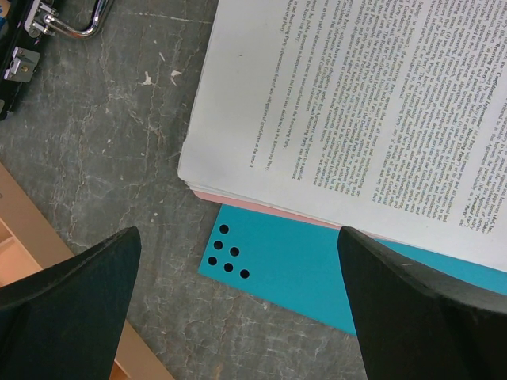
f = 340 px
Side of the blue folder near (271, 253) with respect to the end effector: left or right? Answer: right
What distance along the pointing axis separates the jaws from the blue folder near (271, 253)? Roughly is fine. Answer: 6 centimetres
